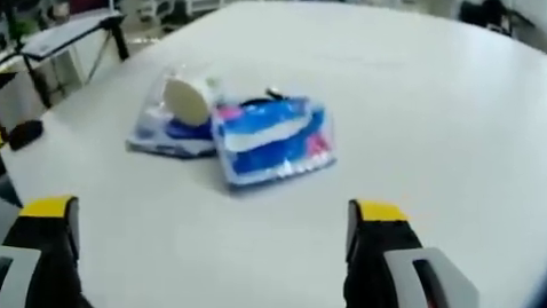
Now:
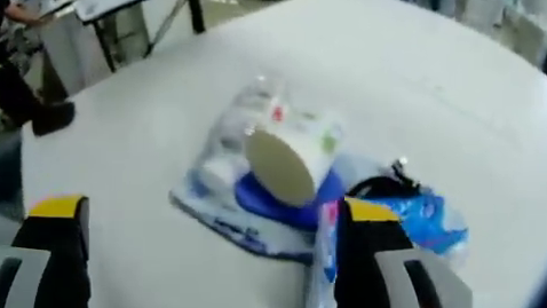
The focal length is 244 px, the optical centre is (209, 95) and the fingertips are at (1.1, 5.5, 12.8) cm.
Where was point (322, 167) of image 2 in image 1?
[211, 95]
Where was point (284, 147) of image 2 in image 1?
[184, 85]
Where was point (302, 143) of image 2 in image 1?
[196, 82]
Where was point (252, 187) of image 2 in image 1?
[177, 125]
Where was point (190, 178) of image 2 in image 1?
[136, 130]
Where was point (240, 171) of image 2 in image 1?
[168, 119]
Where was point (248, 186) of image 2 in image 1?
[174, 125]
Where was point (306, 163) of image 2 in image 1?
[199, 92]
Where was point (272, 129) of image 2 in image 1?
[177, 79]
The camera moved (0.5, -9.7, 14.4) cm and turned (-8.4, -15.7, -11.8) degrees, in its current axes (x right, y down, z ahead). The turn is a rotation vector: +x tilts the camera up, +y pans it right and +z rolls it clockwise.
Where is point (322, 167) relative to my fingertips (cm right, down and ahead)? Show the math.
Same point in image 1: (211, 95)
Lens distortion: too large to triangulate
Estimated depth ≈ 16.7 cm
Right of the camera ≈ 8.7 cm
Down from the camera ≈ 5.6 cm
From the fingertips = (right, down, depth) − fingertips = (8.7, 5.6, 16.7) − (1.1, 5.5, 12.8) = (7.6, 0.1, 3.9) cm
Between the fingers? no
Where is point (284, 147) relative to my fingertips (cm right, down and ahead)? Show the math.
Same point in image 1: (184, 85)
Lens distortion: small
Without the rotation = (184, 85) rotated by (8.4, 15.7, 11.8) degrees = (258, 50)
Parallax in y = 50 − 147 = -97 px
Pixels from centre = 50 − 95 = -45 px
Depth = (focal length × move down − pixels from centre × move ahead) ÷ parallax = (244 × (-9.7) − (-45) × 14.4) ÷ (-97) = (-2366.8 − (-648)) ÷ (-97) = -1718.8 ÷ (-97) = 17.7 cm
Right of the camera ≈ 5.7 cm
Down from the camera ≈ 4.0 cm
From the fingertips = (right, down, depth) − fingertips = (5.7, 4.0, 17.7) − (1.1, 5.5, 12.8) = (4.6, -1.5, 4.9) cm
Between the fingers? no
